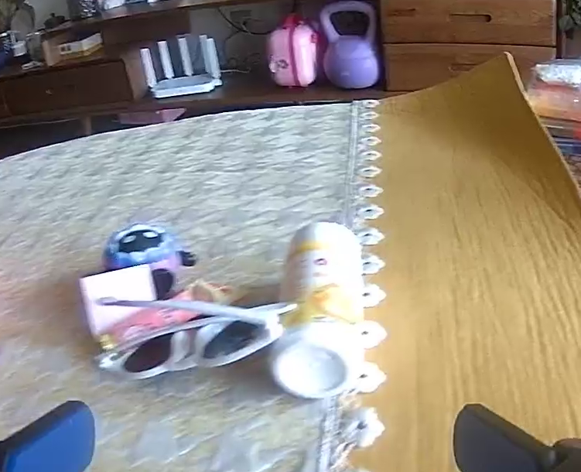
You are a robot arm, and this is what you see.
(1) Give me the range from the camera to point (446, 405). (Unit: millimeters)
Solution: 273 millimeters.
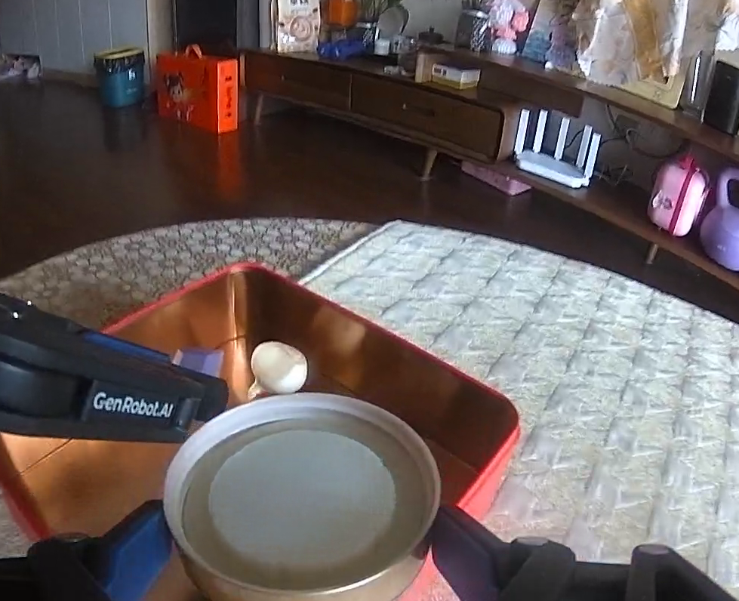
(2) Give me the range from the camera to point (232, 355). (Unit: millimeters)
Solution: 333 millimeters.
